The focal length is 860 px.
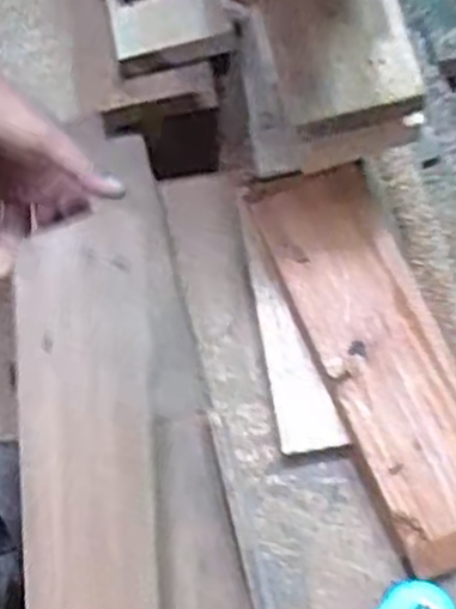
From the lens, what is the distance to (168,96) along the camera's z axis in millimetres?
842

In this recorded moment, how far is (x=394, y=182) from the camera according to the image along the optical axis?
2.992ft

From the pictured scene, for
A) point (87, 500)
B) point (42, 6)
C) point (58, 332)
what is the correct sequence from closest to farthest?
point (87, 500), point (58, 332), point (42, 6)

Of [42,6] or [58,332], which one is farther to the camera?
[42,6]

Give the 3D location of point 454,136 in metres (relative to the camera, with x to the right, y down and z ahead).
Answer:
(0.294, -0.211, 1.164)

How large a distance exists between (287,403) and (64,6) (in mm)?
543

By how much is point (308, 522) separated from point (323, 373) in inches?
5.29

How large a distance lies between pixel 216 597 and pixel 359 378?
0.228 meters

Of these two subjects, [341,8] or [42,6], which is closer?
[341,8]

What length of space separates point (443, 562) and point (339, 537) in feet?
0.309

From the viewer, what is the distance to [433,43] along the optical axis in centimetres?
116.1

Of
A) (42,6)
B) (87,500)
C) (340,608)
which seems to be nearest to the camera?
(87,500)

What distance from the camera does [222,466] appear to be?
27.20 inches

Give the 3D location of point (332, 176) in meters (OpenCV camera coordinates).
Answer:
(0.098, -0.115, 0.833)

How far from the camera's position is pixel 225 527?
66.6 centimetres

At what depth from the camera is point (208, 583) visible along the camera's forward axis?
669 mm

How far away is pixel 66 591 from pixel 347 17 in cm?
50.0

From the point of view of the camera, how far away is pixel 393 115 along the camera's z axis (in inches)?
28.95

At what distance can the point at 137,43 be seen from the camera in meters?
0.843

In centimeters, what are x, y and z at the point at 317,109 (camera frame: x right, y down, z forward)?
(7.1, -14.8, 71.2)

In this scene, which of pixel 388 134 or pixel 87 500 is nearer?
pixel 87 500

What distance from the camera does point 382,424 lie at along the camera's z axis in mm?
738

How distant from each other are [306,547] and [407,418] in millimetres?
146
